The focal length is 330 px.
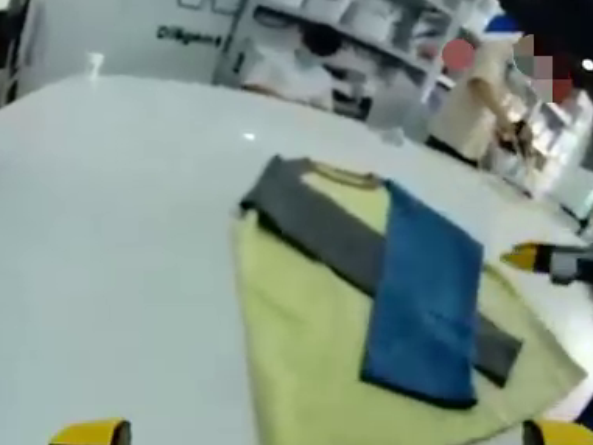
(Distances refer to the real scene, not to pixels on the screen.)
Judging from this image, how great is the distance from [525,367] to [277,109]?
0.895 meters

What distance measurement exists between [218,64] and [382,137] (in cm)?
197.8

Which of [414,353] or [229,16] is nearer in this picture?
[414,353]

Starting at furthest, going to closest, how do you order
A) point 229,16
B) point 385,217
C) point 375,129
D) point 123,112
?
1. point 229,16
2. point 375,129
3. point 123,112
4. point 385,217

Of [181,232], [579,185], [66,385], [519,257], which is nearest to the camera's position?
[66,385]

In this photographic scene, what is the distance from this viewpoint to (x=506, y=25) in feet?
9.546

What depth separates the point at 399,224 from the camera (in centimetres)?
41.7

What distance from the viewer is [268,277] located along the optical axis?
247 mm

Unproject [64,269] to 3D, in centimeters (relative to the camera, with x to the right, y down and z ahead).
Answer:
(-16.2, 2.4, 18.8)

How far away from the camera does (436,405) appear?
0.588ft

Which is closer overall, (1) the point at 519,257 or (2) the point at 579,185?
(1) the point at 519,257

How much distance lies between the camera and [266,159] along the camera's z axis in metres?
0.497

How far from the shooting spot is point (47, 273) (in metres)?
0.180

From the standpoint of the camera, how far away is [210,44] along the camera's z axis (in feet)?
7.874

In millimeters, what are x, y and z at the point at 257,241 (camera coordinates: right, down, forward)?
(-33, 16, 284)

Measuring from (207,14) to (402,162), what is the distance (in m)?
2.325

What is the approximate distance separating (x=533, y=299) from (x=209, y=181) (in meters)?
0.468

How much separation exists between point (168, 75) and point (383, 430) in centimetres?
284.9

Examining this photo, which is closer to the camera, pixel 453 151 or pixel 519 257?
pixel 519 257

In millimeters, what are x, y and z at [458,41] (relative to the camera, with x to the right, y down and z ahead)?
(1485, -1852, 2610)

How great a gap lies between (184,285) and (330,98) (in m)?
1.911

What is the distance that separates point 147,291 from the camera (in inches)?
7.79

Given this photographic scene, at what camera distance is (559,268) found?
0.289m
